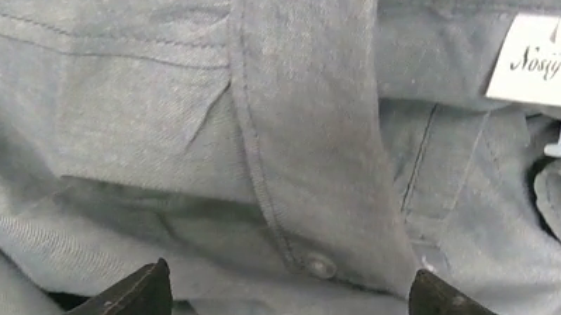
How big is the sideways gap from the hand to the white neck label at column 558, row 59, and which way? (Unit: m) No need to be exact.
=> right: 0.07 metres
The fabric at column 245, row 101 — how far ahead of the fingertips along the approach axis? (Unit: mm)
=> 21 millimetres
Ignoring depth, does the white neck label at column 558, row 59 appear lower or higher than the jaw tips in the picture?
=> higher
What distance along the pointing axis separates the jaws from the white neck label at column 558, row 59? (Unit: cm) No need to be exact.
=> 4 centimetres
